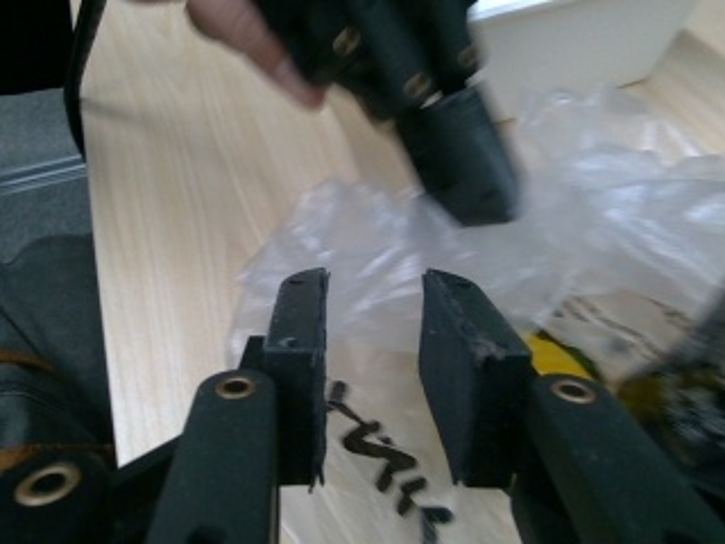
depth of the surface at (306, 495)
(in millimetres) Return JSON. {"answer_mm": 186}
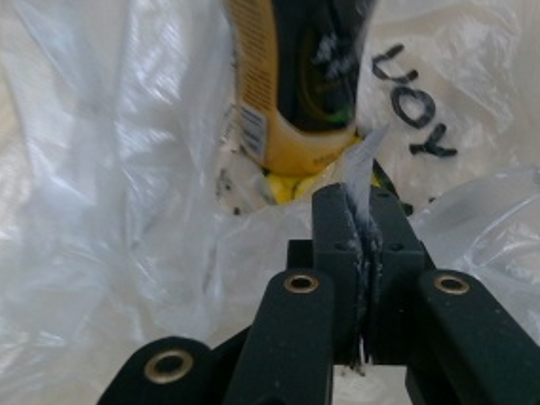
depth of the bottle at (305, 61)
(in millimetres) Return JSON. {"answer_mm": 137}
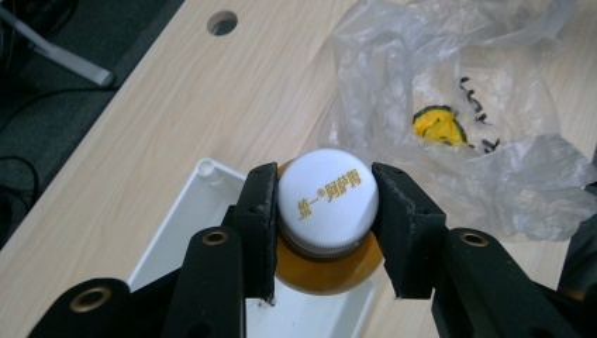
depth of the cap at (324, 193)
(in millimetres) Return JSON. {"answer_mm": 92}
